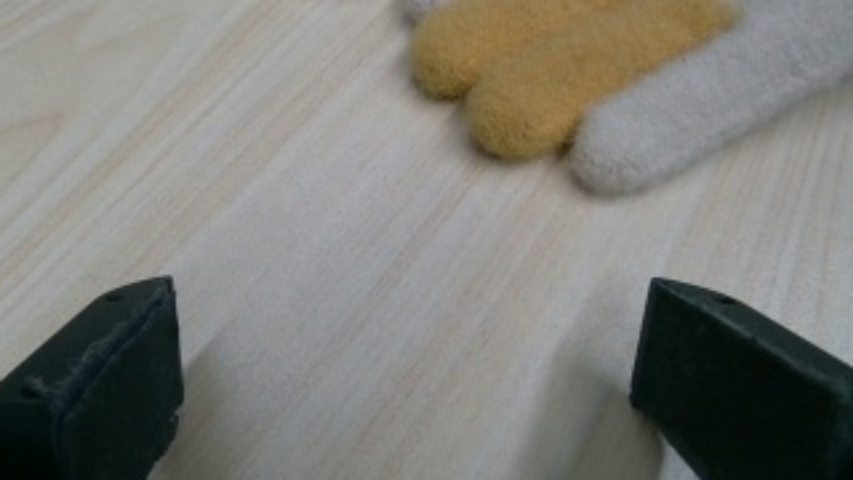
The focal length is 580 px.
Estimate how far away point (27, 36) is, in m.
0.146
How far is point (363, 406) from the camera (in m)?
0.102
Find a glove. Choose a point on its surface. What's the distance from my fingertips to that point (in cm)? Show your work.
Where the fingertips would meet: pixel (406, 313), depth ~ 11.4 cm
Glove: pixel (625, 54), depth ~ 12.3 cm
Ahead = object depth - fingertip depth = 12.3 - 11.4 = 0.9 cm
Right of the fingertips ~ 4.8 cm
Down from the fingertips ~ -5.5 cm
Straight-line distance = sqrt(ahead**2 + right**2 + down**2) = sqrt(0.9**2 + 4.8**2 + (-5.5)**2) = 7.4 cm
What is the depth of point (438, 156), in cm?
12.8
